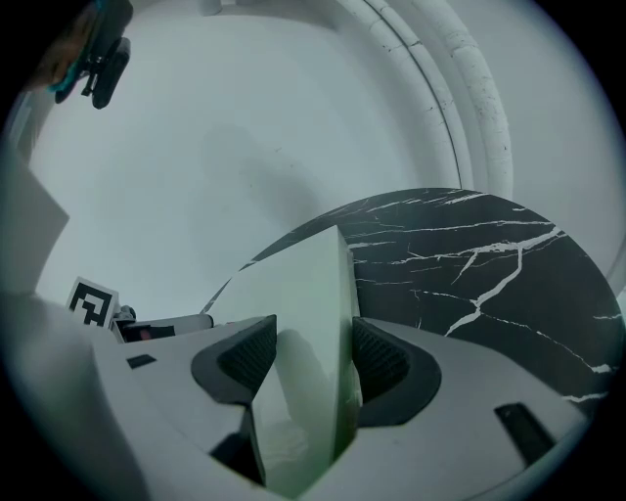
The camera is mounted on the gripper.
what is distance of pixel [359, 194] to the camera
Report lengths in cm.
=> 60.1
Could you estimate how far pixel [294, 144] is from the camera, in cm?
=> 47.2
How much distance separates the camera from pixel [243, 135], in cm?
=> 41.1
What distance is pixel [255, 188] from the camera at, in cm?
=> 48.5
Estimate depth: pixel [246, 235]. Report lengths in cm.
=> 52.5
Let me know the depth of pixel [383, 130]. Report lengths in cm.
=> 53.8
Work out how far pixel [339, 118] is from the camera's viewpoint. Report lengths in cm.
=> 47.8
